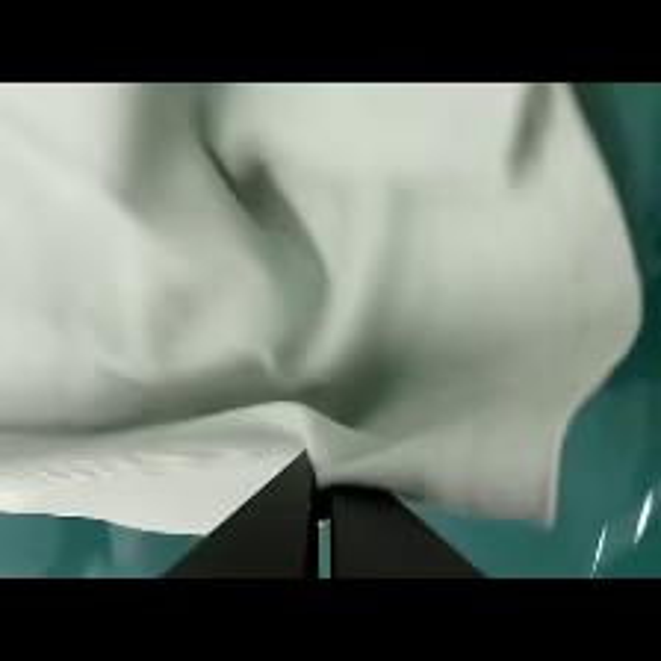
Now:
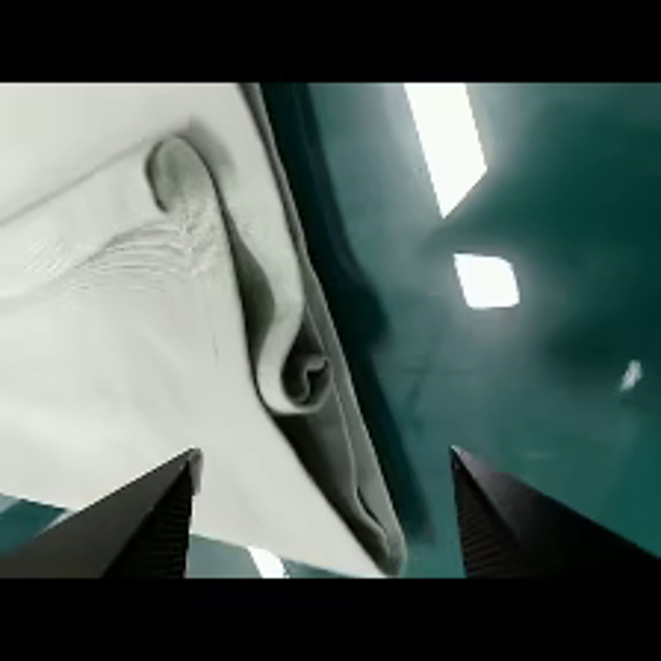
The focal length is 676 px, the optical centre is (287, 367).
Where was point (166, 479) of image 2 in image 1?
on the gripper
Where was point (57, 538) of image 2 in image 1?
on the gripper
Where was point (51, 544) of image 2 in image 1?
on the gripper
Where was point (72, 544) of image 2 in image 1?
on the gripper
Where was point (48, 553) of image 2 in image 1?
on the gripper
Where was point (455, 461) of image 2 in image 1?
on the gripper
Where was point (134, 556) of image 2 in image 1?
on the gripper
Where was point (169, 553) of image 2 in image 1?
on the gripper
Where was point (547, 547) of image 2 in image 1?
on the gripper
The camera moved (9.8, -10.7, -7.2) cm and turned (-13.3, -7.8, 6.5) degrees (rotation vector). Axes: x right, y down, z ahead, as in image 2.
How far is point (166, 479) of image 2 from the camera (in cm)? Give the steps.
Match in image 1: it moves with the camera, so can't triangulate
Estimated depth ≈ 14.7 cm
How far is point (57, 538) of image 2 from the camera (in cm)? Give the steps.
Match in image 1: it moves with the camera, so can't triangulate
Estimated depth ≈ 11.8 cm
